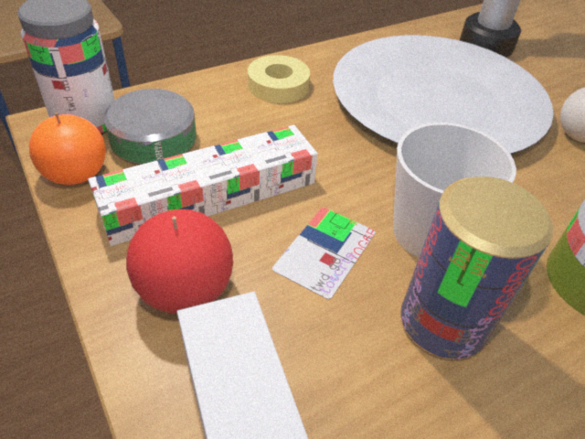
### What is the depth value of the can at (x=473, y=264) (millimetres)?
Around 298 mm.

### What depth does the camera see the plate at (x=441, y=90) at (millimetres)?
Around 612 mm.

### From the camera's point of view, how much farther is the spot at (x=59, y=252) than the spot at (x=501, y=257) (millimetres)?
Around 133 mm.

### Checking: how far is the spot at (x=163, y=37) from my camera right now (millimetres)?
Around 2508 mm.

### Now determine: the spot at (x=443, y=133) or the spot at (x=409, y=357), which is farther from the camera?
The spot at (x=443, y=133).

